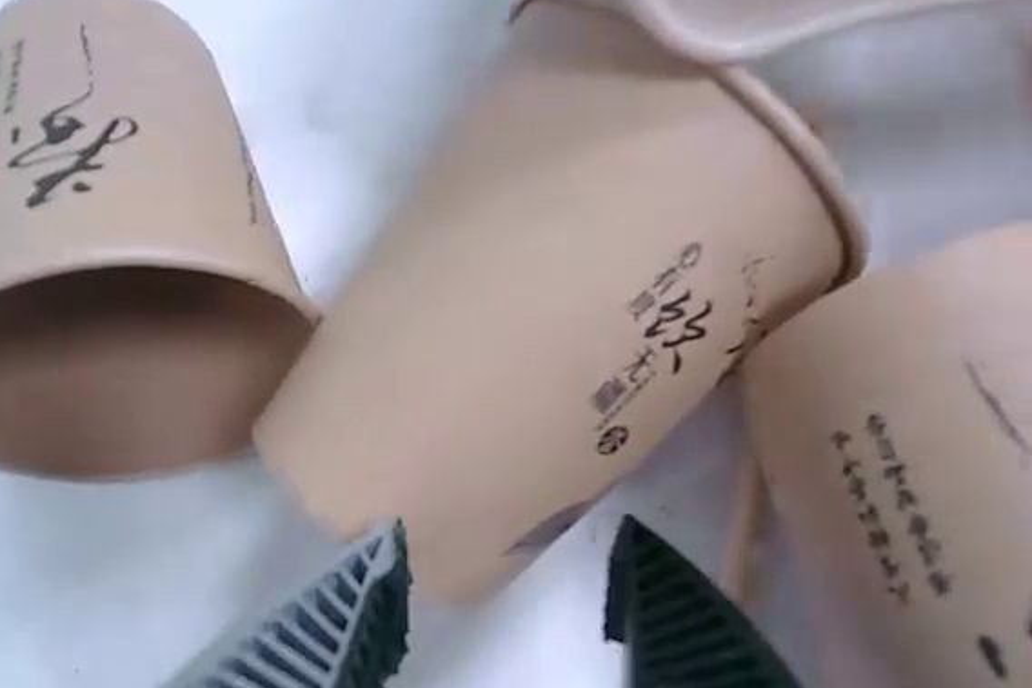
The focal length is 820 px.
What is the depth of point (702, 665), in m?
0.10
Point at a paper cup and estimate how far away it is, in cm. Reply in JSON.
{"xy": [109, 329], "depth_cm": 19.1}
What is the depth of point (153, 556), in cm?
19.7
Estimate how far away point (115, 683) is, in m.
0.19
